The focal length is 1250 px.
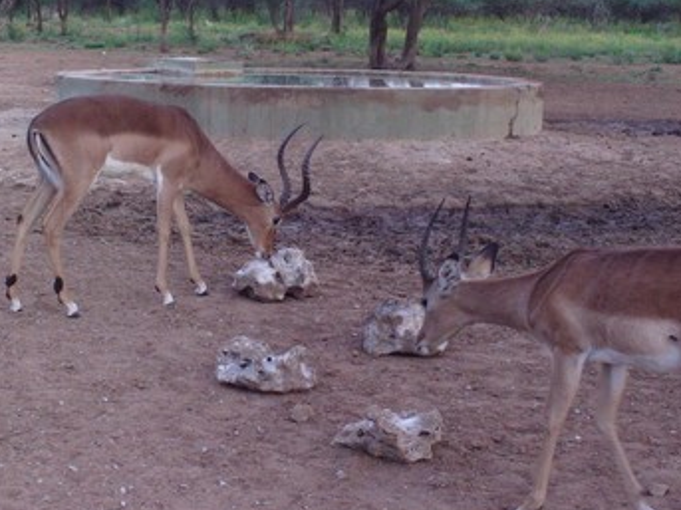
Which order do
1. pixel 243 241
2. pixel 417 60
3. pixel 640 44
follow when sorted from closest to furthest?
pixel 243 241 < pixel 417 60 < pixel 640 44

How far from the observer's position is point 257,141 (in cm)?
1172

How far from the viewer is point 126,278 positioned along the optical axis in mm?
8126

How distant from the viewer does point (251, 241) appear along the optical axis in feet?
27.9

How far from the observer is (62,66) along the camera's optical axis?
25771mm

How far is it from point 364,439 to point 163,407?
1.05 metres

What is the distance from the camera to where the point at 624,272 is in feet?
15.1

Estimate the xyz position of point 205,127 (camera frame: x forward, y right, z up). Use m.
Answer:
(11.80, -1.27, 1.20)

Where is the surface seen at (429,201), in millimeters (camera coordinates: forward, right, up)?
(10423, 747, 448)

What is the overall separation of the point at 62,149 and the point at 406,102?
513 centimetres

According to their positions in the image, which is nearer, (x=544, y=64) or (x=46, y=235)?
(x=46, y=235)

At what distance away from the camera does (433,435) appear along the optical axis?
5194mm

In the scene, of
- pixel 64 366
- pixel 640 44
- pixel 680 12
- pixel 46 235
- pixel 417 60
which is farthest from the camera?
pixel 680 12

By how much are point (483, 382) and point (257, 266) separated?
78.2 inches

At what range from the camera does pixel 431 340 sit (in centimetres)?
544

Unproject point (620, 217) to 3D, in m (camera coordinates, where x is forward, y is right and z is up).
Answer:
(10.19, 2.29, 0.31)

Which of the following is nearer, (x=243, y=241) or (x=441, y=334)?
(x=441, y=334)

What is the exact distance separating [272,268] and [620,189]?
459 cm

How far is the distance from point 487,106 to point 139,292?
5630 mm

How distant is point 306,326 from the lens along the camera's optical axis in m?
7.18

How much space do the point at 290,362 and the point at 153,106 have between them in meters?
2.67

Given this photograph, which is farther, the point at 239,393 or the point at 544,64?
the point at 544,64

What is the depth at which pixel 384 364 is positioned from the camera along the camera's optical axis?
6521 millimetres
